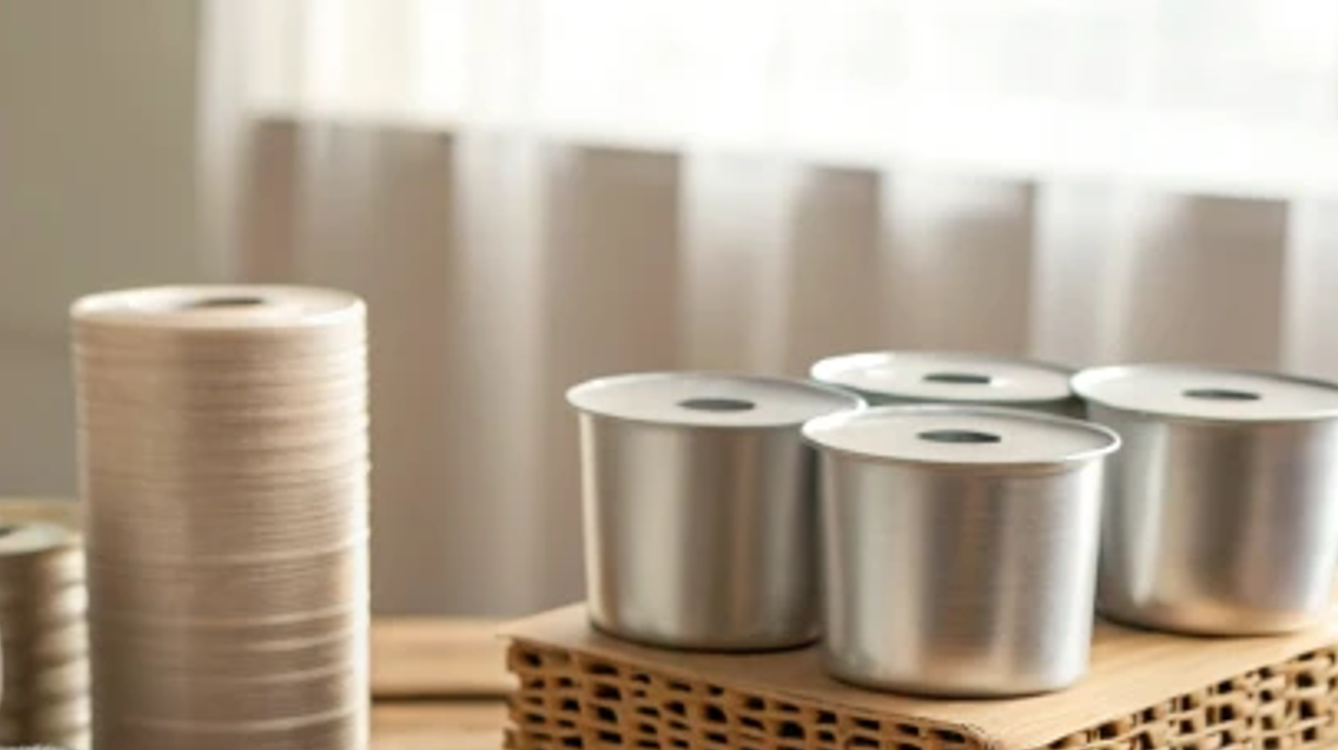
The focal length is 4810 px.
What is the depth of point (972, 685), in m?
1.107
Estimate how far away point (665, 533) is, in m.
1.154
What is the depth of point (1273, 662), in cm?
116.2
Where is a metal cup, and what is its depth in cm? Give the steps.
Location: (1224, 497)
Edges: (1220, 632), (1224, 371)
Apparent size = sqrt((1224 - 1220)^2 + (632 - 371)^2) = 261 px
Actual size: about 6.3 cm
Depth = focal length * actual size / apparent size = 4810 * 6.3 / 261 = 116.1 cm
